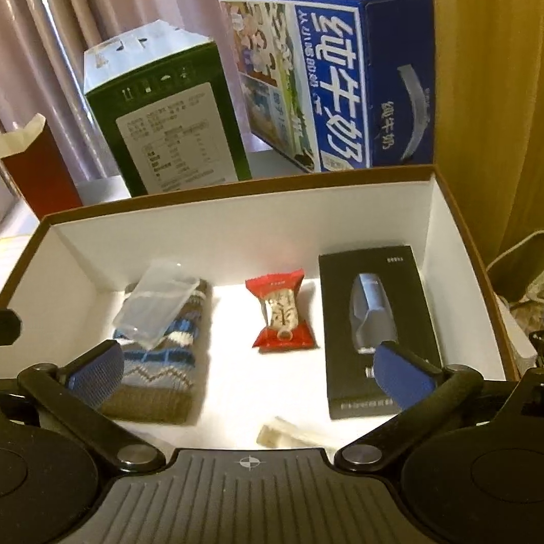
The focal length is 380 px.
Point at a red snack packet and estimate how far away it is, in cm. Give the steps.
Location: (280, 317)
Endpoints: (276, 273), (285, 351)
Size in the image = sqrt((285 - 276)^2 + (351 - 273)^2) = 79 px
Physical size: about 6.8 cm
Distance = focal length * physical size / size in the image = 380 * 6.8 / 79 = 32.7 cm
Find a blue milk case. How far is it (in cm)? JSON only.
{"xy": [331, 77], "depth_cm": 31.6}
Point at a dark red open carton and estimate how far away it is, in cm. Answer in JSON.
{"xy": [37, 168], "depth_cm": 44.3}
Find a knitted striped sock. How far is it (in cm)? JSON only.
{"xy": [158, 368], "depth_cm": 29.1}
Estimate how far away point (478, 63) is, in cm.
40.6
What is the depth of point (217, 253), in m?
0.34
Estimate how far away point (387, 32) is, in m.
0.25
